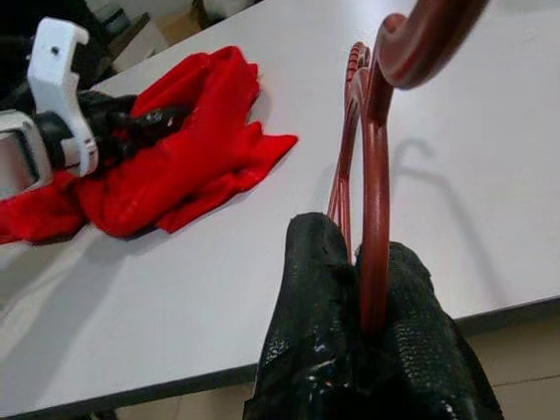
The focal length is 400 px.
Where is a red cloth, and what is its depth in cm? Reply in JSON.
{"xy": [177, 180], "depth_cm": 30.7}
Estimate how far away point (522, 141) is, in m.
0.21
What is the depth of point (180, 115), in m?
0.37
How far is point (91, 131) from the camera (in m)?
0.33
